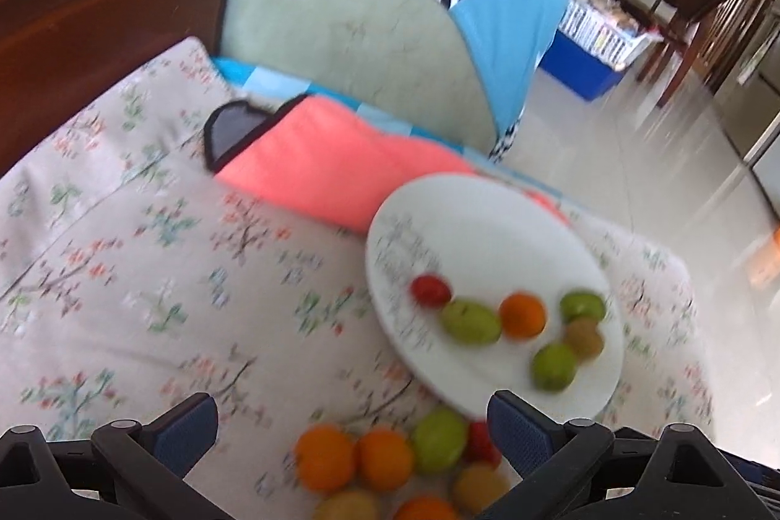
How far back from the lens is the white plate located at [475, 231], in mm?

Roughly 332 mm.

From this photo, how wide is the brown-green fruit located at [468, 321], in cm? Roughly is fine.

About 4 cm.

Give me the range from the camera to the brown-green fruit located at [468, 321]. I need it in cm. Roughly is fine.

I'd say 26 cm.

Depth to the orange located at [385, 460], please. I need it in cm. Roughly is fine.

Looks like 20 cm.

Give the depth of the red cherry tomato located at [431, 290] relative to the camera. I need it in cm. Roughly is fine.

Roughly 27 cm.

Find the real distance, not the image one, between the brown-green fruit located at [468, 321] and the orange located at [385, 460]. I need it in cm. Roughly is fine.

Looks like 10 cm.

